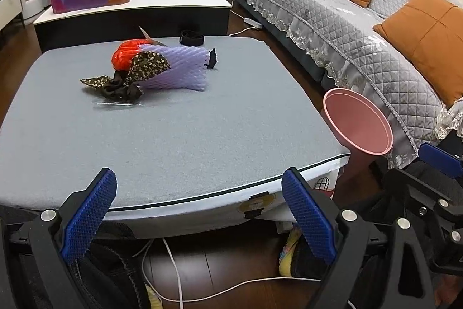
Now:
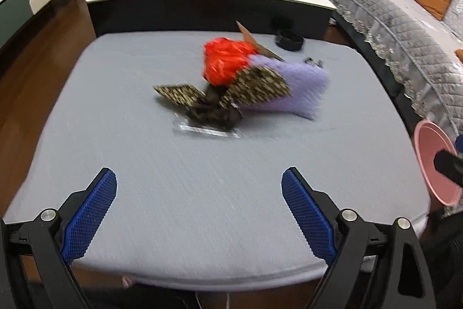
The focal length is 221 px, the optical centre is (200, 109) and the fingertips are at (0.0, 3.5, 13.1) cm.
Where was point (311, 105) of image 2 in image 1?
[199, 79]
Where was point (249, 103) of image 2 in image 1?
[142, 79]
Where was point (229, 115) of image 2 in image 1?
[130, 90]
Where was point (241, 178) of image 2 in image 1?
[140, 132]
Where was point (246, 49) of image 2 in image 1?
[141, 43]
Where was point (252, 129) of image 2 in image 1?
[150, 101]
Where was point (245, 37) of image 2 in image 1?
[144, 36]
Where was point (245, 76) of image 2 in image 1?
[136, 59]
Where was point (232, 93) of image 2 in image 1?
[130, 73]
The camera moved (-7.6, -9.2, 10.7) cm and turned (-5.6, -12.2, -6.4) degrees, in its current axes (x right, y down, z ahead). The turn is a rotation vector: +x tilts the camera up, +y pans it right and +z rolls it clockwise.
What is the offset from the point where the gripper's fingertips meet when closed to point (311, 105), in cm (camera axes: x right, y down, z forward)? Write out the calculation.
Same point in image 1: (199, 79)
Lens distortion: too large to triangulate
Depth by eye ≈ 31.8 cm
Right of the camera ≈ 17.7 cm
Down from the camera ≈ -0.5 cm
From the fingertips = (right, down, depth) - fingertips = (17.7, -0.5, 31.8) - (0.0, 3.5, 13.1) = (17.7, -4.0, 18.7) cm
Is that point where the fingertips would close? no
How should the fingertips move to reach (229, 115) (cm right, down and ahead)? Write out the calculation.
Same point in image 1: (130, 90)
Lens distortion: small
Without the rotation = (130, 90) rotated by (5.6, 12.2, 6.4) degrees = (182, 64)
Parallax in y = 64 - 115 = -51 px
Pixels from centre = 64 - 109 = -45 px
Depth = (focal length × move down - pixels from centre × move ahead) / parallax = (221 × (-9.2) - (-45) × 10.7) / (-51) = (-2033.2 - (-481.5)) / (-51) = -1551.7 / (-51) = 30.4 cm
Right of the camera = (x - centre x) × depth / focal length = (229 - 200) × 30.4 / 221 = 4.0 cm
Down from the camera = (y - centre y) × depth / focal length = (115 - 109) × 30.4 / 221 = 0.8 cm
From the fingertips = (right, down, depth) - fingertips = (4.0, 0.8, 30.4) - (0.0, 3.5, 13.1) = (4.0, -2.7, 17.3) cm
Is that point where the fingertips would close? no
